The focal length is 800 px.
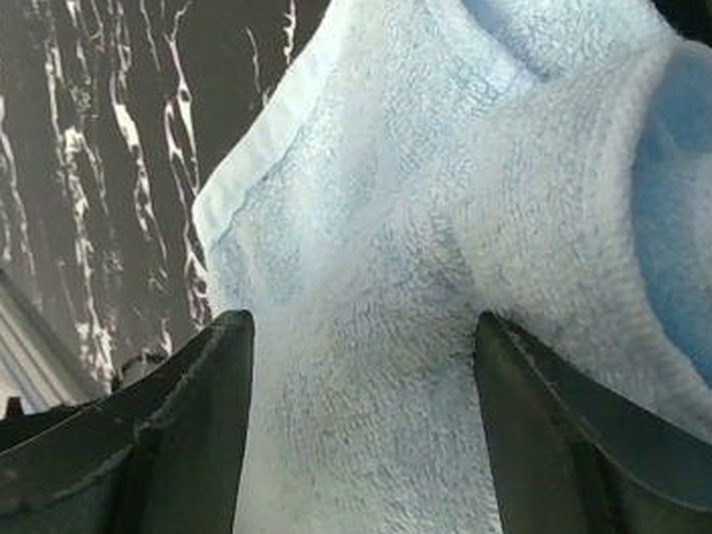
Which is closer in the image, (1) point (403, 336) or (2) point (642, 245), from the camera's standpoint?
(2) point (642, 245)

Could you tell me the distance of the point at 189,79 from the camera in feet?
0.932

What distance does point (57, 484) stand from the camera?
0.242 feet

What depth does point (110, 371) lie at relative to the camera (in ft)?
1.472

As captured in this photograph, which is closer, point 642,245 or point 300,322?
point 642,245

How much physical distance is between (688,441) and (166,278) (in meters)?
0.286

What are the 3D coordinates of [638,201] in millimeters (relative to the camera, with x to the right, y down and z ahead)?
(41, -10, 113)

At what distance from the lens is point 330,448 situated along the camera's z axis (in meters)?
0.166

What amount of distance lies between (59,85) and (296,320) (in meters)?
0.283

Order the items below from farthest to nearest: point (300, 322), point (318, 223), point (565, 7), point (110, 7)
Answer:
point (110, 7) > point (318, 223) > point (300, 322) > point (565, 7)

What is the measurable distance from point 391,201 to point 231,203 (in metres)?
0.087

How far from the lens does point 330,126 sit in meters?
0.194

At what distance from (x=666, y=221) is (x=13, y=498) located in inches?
3.51

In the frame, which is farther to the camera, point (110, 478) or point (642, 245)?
point (642, 245)

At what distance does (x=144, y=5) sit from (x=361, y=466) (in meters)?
0.213

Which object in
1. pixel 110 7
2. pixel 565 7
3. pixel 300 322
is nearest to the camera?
pixel 565 7

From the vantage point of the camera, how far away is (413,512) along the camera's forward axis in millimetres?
155

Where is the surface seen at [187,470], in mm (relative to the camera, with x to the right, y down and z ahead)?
(-21, 25, 101)

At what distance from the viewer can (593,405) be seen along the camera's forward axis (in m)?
0.098

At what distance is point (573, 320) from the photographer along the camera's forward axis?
0.390ft

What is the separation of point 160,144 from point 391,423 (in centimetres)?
20.1

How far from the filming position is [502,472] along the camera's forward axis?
0.128 m

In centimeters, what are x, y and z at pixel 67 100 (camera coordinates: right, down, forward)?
(-14.5, -8.4, 39.8)
